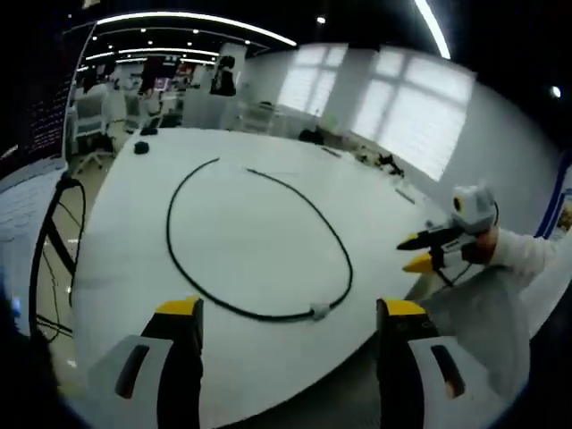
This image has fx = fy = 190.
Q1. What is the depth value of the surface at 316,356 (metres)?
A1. 0.21

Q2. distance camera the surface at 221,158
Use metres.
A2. 0.60

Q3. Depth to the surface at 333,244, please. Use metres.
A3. 0.44

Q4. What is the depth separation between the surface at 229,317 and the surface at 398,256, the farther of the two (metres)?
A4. 0.28

